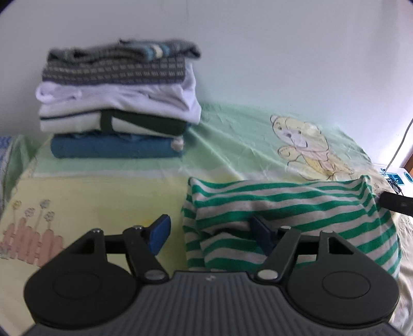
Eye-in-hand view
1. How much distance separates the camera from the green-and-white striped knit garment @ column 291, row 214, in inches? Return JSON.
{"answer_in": 5.8}
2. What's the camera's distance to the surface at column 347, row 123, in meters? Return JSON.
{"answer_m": 0.519}
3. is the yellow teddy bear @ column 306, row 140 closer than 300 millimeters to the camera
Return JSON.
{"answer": false}
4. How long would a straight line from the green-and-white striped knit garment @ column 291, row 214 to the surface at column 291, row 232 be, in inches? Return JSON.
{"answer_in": 2.2}
